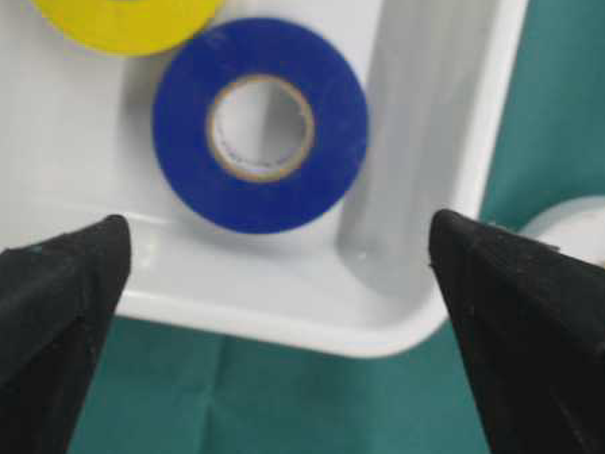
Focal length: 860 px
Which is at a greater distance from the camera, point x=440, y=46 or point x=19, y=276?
Point x=440, y=46.
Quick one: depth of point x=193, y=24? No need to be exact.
11 inches.
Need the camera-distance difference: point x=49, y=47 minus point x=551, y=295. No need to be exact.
7 inches.
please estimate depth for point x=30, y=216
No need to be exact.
12 inches.
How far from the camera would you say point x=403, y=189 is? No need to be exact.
12 inches.
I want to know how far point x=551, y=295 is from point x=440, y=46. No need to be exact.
7 inches.
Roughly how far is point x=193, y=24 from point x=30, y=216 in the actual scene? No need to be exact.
4 inches.
